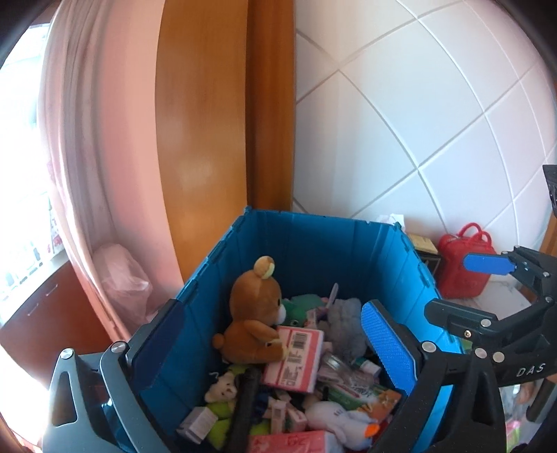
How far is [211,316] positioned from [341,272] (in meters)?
0.39

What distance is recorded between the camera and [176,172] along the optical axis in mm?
597

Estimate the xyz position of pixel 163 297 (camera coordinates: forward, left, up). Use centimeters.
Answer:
(117.3, 69.3, -37.1)

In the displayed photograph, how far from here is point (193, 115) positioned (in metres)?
0.50

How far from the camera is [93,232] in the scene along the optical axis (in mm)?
846

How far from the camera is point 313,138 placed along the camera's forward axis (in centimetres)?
62.0

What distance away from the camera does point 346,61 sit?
47.1 cm

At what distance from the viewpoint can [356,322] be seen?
1.191 feet

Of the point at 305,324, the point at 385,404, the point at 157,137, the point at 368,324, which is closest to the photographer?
the point at 368,324

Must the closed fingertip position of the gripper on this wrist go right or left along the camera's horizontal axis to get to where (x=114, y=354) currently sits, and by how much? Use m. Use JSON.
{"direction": "left", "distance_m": 0.062}

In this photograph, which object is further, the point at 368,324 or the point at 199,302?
the point at 199,302

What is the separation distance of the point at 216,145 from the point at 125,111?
0.64 meters

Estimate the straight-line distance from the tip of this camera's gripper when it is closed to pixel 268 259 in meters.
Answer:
0.23

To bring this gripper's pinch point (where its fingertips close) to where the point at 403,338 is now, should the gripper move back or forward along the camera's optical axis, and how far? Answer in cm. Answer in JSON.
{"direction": "back", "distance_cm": 6.1}

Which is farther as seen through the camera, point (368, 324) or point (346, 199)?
point (346, 199)

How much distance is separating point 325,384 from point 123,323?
1.12 m

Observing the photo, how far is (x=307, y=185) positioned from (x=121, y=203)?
95.5 cm

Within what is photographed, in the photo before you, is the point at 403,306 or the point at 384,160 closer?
the point at 403,306

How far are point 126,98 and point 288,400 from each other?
3.949 feet

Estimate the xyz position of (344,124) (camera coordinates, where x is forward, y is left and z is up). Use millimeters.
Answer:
(578, -221, 355)

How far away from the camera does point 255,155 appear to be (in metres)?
0.58

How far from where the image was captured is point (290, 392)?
29.0 centimetres

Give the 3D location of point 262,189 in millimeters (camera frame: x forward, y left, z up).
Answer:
(629, 36, 146)

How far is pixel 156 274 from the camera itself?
1091 mm

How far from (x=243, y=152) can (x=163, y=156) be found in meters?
0.28

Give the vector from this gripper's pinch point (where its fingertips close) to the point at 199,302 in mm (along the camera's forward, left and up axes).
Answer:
(160, 110, -60)

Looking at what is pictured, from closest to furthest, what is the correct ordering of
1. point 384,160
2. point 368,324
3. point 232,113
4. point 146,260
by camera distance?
point 368,324 → point 232,113 → point 384,160 → point 146,260
